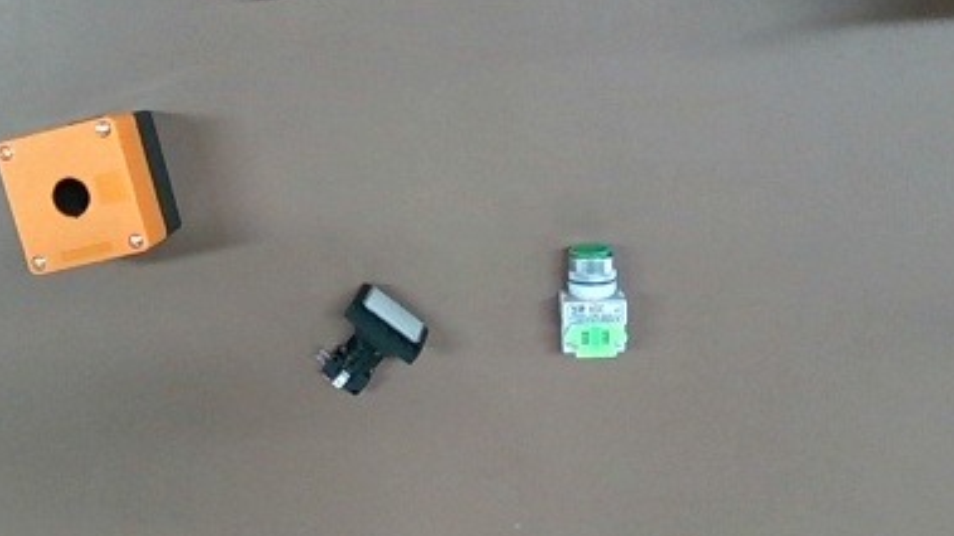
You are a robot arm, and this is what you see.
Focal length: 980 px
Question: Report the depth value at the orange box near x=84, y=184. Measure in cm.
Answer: 53.8cm

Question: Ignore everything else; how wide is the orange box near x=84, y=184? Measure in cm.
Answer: 8.7cm

